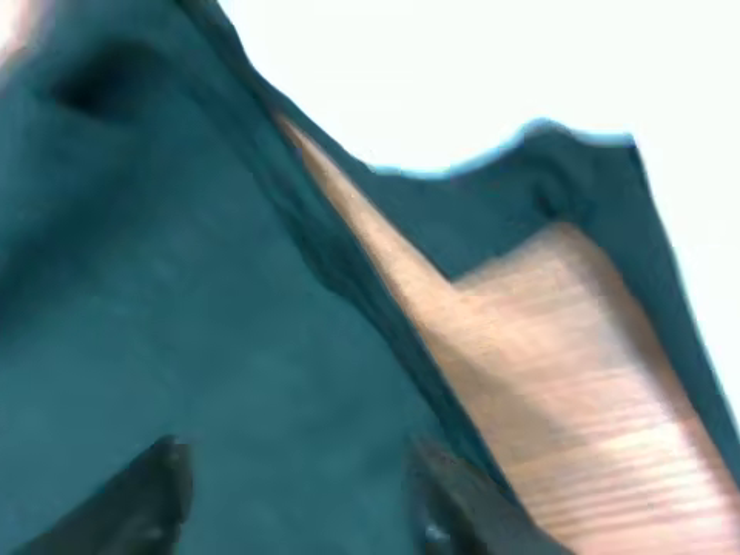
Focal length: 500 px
Question: The gripper needs to line up with the black cloth @ (87,309); what side-to-side move does that take in metres?
Answer: 0.084 to the left

Question: Quick check: fingertips to the black cloth @ (87,309), along the approach axis, how far in metres? Number only.
Answer: 0.101

